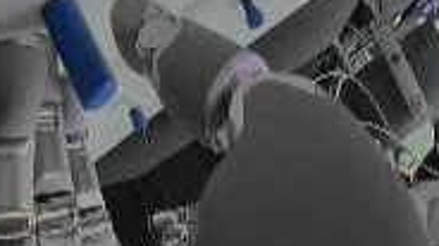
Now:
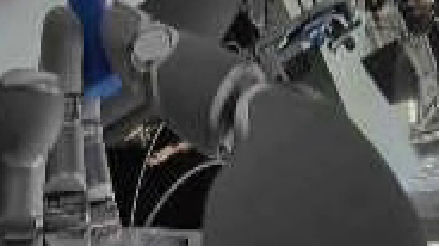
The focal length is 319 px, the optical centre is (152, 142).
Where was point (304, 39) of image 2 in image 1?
[418, 15]
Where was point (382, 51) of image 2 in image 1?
out of view
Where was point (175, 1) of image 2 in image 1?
[321, 0]
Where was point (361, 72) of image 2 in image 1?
out of view
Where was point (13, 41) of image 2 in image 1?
[238, 31]
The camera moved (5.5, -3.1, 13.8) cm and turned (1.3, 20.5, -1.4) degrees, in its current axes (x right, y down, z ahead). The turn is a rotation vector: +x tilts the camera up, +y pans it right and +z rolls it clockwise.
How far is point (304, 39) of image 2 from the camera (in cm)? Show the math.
In image 1: (418, 15)
Lens distortion: too large to triangulate
Depth by eye ≈ 128.8 cm
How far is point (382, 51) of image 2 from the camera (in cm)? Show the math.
In image 1: out of view, so can't triangulate
Depth by eye ≈ 267.7 cm
